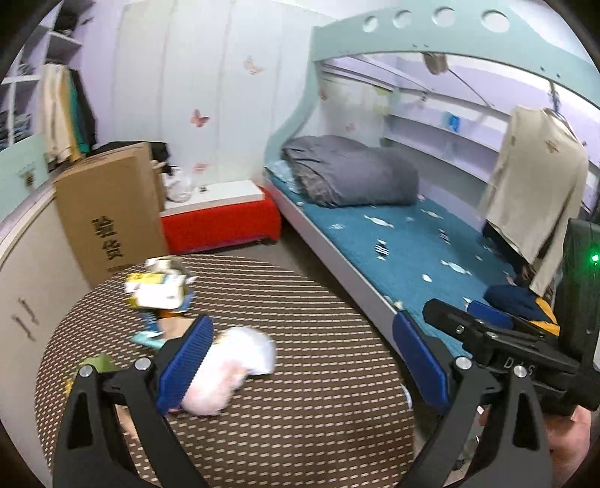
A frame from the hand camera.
In this image, the depth of the round brown dotted table at pixel x=300, y=293 is roughly 37.1 cm.
The range from the camera to the blue mattress at pixel x=394, y=240 is 108.6 cm.
The picture puts the red bench at pixel x=221, y=222 at a depth of 136.9 cm.
Between the blue wrapper at pixel x=148, y=336 and the point at x=190, y=232, the more distant from the lens is the point at x=190, y=232.
distance from the blue mattress at pixel x=394, y=240 to the grey folded quilt at pixel x=353, y=173 is roughly 46.9 cm
Along the camera's viewing axis, the grey folded quilt at pixel x=353, y=173 is 126.8 cm out.
Comparing the point at x=265, y=345 and the point at x=168, y=183, the more distant object is the point at x=168, y=183.
The range from the camera to the tall cardboard box at pixel x=109, y=210 is 69.3 cm.
